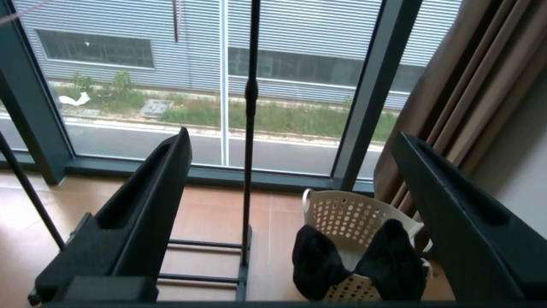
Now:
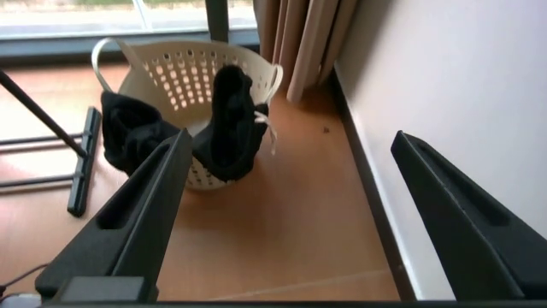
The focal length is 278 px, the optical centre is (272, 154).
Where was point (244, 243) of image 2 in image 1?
out of view
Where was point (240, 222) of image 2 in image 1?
out of view
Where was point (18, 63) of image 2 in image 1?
[89, 176]
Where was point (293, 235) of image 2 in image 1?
out of view
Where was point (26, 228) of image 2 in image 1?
out of view
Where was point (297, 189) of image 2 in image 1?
out of view
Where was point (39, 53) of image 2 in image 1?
[109, 169]
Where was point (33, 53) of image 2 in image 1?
[104, 169]
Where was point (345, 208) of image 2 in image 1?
out of view
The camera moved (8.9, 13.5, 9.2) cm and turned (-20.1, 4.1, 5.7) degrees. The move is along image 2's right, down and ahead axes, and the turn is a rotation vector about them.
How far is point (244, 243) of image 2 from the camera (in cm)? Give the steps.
Match in image 1: out of view, so can't triangulate
Depth: about 89.2 cm
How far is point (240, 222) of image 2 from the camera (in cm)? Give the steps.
Match in image 1: out of view, so can't triangulate
Depth: about 92.1 cm
